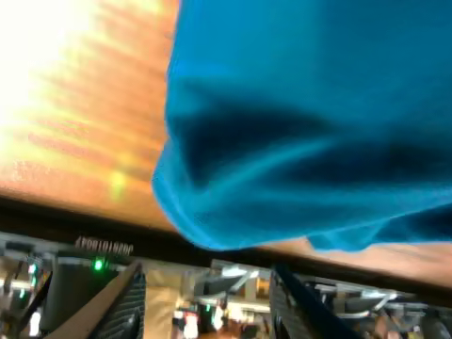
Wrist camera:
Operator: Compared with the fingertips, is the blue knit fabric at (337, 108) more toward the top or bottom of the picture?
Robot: top
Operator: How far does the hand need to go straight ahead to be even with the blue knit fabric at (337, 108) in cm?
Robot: 2.7 cm
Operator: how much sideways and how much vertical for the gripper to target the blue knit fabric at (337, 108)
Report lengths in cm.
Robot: right 4.3 cm; up 4.7 cm
